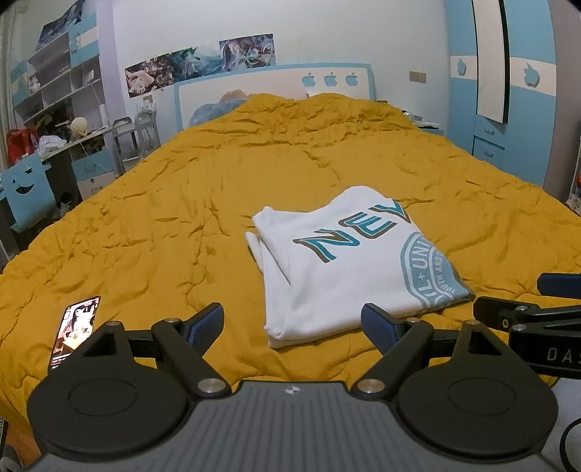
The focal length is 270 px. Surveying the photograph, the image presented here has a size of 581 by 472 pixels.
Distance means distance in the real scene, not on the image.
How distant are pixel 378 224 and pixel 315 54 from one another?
1.949 m

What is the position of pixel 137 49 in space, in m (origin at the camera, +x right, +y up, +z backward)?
(-1.274, 1.593, -1.550)

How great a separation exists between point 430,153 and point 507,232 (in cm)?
58.7

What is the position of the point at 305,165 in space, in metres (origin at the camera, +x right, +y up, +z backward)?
(0.043, 0.235, -0.808)

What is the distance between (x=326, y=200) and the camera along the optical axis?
22.60 inches

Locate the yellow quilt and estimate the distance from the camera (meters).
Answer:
(182,203), 0.623 meters

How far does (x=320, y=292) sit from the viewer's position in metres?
0.293

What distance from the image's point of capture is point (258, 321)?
283 millimetres

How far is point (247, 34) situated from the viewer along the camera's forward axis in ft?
5.289

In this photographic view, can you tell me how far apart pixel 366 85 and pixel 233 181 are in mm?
1688

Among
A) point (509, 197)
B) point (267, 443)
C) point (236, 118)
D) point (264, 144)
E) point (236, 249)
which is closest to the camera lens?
point (267, 443)

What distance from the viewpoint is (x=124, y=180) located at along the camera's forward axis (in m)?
0.852

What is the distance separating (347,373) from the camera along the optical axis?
0.217 metres

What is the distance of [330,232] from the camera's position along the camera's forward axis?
39.3 cm

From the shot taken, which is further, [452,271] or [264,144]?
[264,144]

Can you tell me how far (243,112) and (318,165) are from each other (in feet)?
3.131

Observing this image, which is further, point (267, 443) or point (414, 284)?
point (414, 284)

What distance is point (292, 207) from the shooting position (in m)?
0.560
